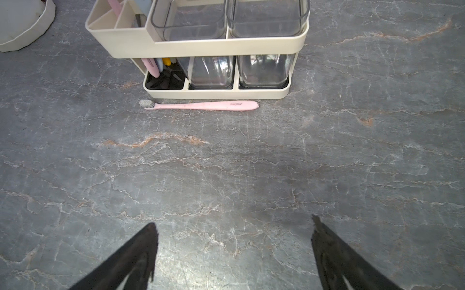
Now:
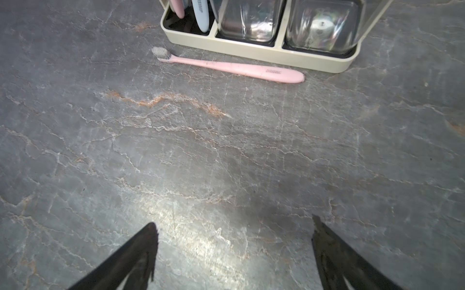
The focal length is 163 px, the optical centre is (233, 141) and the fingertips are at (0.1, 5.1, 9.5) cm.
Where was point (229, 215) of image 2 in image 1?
[219, 221]
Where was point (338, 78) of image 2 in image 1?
[282, 101]
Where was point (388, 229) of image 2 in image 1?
[336, 203]
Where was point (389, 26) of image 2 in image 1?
[309, 61]
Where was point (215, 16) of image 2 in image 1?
[186, 74]
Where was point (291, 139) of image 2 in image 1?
[257, 150]
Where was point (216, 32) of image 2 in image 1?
[188, 85]
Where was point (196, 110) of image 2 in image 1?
[181, 142]
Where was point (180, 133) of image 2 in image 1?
[170, 163]
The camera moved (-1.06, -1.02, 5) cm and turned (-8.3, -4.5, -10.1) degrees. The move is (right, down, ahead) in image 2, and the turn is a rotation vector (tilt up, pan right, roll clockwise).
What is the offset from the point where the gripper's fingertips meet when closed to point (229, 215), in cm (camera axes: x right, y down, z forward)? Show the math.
Match in image 1: (219, 221)
Lens distortion: small
Without the rotation = (219, 221) rotated by (8.3, 4.5, 10.1) degrees = (221, 191)
Disparity in y = 191 - 215 = -24 px
Pixels from centre = 191 - 141 = 50 px
Depth = (focal length × move down - pixels from centre × move ahead) / disparity = (163 × (-1.02) - 50 × 5) / (-24) = (-166.26 - 250) / (-24) = -416.26 / (-24) = 17.3 cm
Right of the camera ≈ -0.4 cm
Down from the camera ≈ 7.4 cm
From the fingertips = (right, down, depth) - fingertips = (-0.4, 7.4, 17.3) - (0.1, 5.1, 9.5) = (-0.5, 2.3, 7.8) cm
If I closed now, would that point be between the fingertips? no
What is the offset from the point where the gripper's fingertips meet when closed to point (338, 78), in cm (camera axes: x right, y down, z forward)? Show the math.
Match in image 1: (282, 101)
Lens distortion: small
Without the rotation = (282, 101) rotated by (8.3, 4.5, 10.1) degrees = (308, 85)
Disparity in x = 308 - 338 = -30 px
Pixels from centre = 308 - 233 = 75 px
Depth = (focal length × move right - pixels from centre × move ahead) / disparity = (163 × (-1.06) - 75 × 5) / (-30) = (-172.78 - 375) / (-30) = -547.78 / (-30) = 18.3 cm
Right of the camera ≈ 11.8 cm
Down from the camera ≈ -6.5 cm
From the fingertips = (right, down, depth) - fingertips = (11.8, -6.5, 18.3) - (0.1, 5.1, 9.5) = (11.7, -11.6, 8.8) cm
If I closed now, would that point be between the fingertips? no
